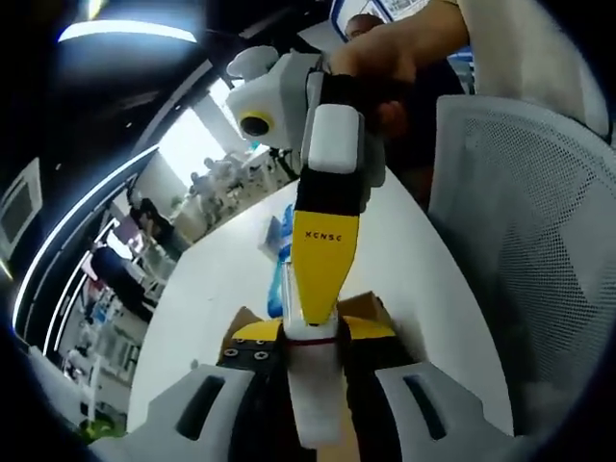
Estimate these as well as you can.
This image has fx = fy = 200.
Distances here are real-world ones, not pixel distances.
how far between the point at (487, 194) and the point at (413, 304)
0.190 metres.
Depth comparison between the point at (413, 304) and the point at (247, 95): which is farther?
The point at (413, 304).
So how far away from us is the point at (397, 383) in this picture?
0.047 metres.
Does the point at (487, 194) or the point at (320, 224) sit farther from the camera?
The point at (487, 194).
